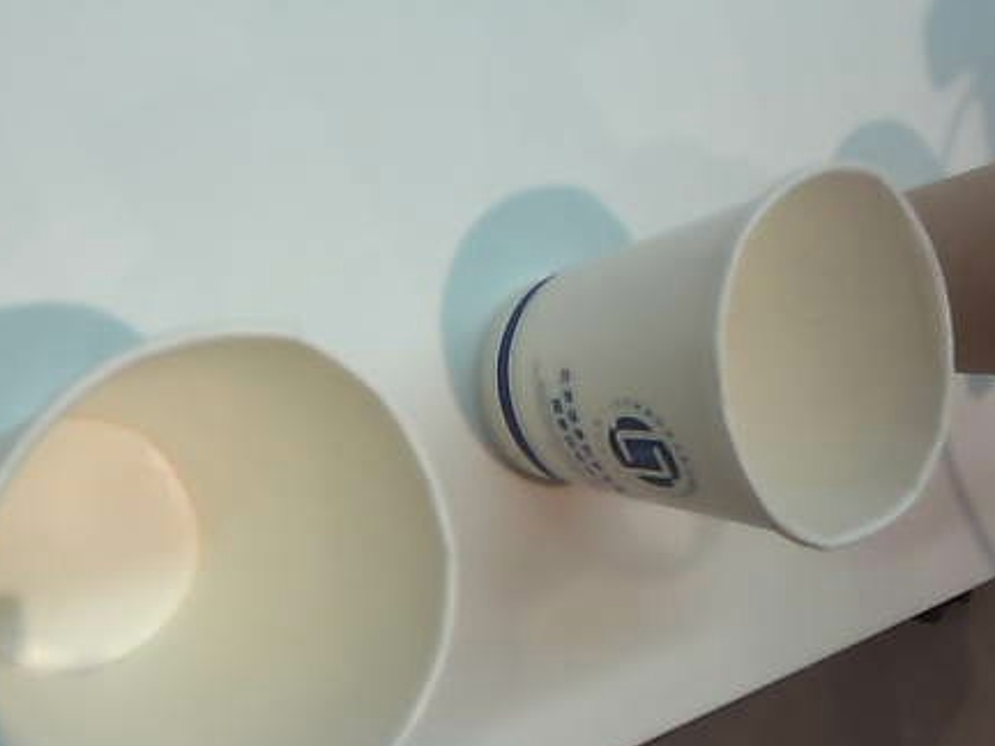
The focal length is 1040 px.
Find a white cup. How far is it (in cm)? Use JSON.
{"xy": [807, 309], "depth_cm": 23.6}
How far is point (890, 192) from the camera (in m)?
0.208
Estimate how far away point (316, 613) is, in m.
0.188
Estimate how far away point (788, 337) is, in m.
0.242
